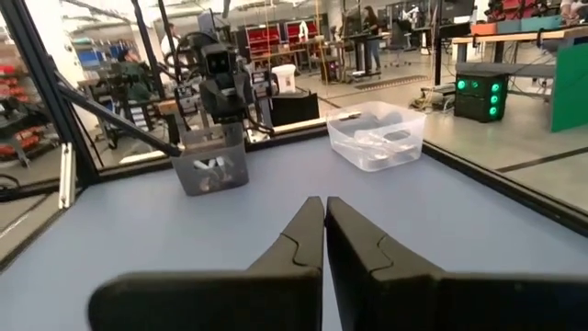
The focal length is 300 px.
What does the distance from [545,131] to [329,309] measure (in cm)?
325.6

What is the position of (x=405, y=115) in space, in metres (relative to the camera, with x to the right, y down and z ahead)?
(0.230, -0.100, 0.615)

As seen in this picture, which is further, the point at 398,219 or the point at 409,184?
the point at 409,184

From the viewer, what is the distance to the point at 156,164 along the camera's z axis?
2.362 ft

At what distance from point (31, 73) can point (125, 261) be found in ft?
1.544

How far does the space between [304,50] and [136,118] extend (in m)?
3.374

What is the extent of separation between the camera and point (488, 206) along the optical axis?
0.400m

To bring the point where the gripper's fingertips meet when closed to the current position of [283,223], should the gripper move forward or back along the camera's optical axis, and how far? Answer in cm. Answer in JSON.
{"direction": "forward", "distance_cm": 32.8}

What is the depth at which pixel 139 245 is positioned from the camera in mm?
444

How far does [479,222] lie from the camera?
0.373 metres

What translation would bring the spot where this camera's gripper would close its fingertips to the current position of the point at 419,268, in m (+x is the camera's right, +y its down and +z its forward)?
(0.014, 0.002, -0.050)

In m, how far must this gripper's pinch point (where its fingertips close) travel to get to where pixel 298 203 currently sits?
0.377

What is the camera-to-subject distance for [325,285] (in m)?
0.319

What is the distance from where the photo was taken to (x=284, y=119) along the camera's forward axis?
8.286 ft

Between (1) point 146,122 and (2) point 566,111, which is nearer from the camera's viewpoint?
(1) point 146,122

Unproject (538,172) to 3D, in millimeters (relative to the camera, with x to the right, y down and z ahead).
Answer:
(1679, 56, 2034)

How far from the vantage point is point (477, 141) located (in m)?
2.669

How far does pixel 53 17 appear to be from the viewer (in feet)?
11.329

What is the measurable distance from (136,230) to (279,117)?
6.860 ft

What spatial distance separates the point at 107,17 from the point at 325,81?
3156mm

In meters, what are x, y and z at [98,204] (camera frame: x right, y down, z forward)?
(-0.392, 0.081, 0.600)

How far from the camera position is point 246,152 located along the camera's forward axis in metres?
0.753

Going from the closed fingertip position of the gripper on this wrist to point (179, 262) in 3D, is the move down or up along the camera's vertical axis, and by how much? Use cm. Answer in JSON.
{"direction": "down", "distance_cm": 10.9}

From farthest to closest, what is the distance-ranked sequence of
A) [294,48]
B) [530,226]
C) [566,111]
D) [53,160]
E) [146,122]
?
[294,48] → [53,160] → [566,111] → [146,122] → [530,226]

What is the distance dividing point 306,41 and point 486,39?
251.8 centimetres

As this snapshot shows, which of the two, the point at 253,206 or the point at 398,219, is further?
the point at 253,206

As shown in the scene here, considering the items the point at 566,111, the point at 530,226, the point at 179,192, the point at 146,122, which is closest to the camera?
the point at 530,226
